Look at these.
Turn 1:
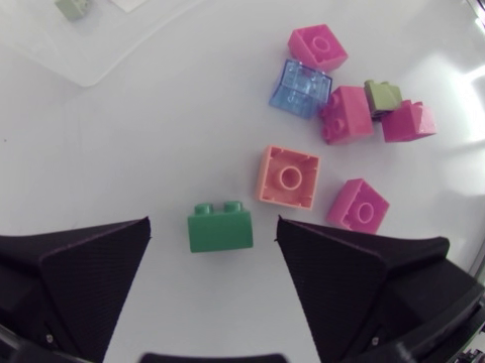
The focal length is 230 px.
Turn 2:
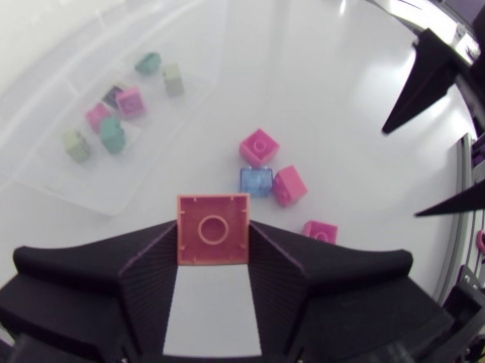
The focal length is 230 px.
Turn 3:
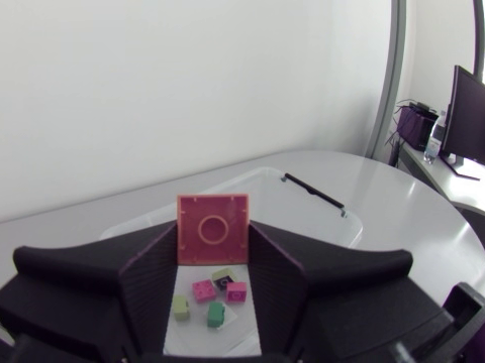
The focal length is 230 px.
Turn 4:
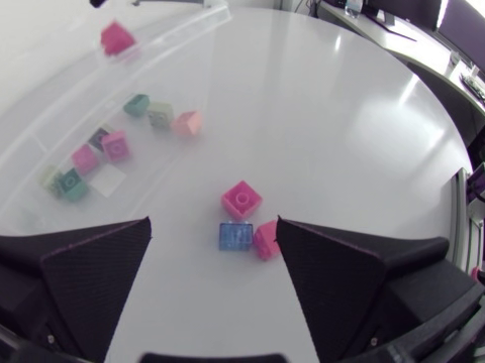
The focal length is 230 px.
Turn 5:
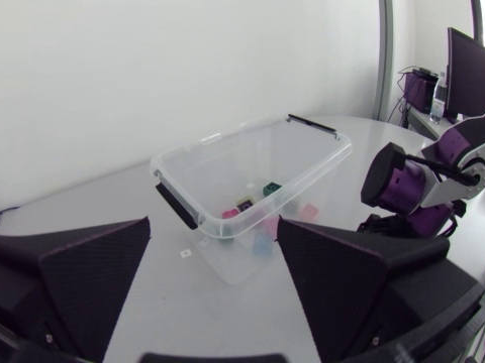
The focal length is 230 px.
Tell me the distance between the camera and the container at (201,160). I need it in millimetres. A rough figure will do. 378 millimeters
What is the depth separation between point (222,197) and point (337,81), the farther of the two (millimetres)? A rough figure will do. 527 millimeters
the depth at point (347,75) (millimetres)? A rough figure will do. 991 millimeters
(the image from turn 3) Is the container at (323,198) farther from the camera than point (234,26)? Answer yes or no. no
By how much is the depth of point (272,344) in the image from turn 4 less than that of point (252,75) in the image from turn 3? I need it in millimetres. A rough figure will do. 425 millimeters
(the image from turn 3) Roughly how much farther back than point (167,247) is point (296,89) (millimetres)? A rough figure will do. 663 millimeters
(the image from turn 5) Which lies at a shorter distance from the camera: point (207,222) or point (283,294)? point (207,222)
